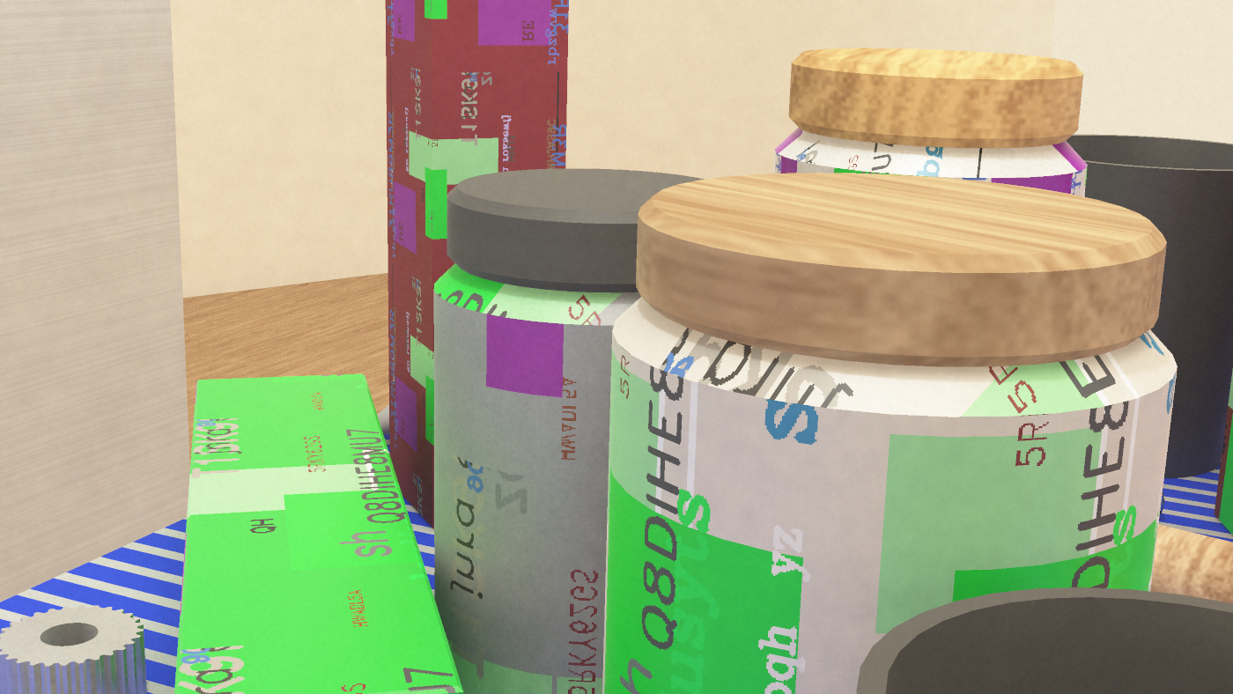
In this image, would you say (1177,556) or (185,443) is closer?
(1177,556)

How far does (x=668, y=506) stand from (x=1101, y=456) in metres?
0.059

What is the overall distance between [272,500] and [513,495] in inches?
2.91

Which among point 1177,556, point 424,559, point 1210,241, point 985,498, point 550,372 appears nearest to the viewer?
point 985,498

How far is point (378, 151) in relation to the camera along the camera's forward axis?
3931 mm

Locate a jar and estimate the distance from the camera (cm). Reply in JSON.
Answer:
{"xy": [871, 418], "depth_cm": 20.1}

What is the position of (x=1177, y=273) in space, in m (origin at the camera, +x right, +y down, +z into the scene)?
(0.168, -0.022, 0.470)

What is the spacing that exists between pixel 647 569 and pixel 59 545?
68.8 centimetres

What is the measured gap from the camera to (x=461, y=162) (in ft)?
1.355

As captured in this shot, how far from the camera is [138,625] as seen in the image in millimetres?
335

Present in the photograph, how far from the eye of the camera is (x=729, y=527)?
0.697ft

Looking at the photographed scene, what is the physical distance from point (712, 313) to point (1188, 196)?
29.6cm

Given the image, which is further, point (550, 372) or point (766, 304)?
point (550, 372)

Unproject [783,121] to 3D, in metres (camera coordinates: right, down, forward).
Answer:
(0.512, -0.693, 4.808)

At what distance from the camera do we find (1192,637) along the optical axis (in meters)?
0.187

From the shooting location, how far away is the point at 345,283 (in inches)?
153.11

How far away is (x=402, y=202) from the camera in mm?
437

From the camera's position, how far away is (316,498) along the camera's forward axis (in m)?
0.343
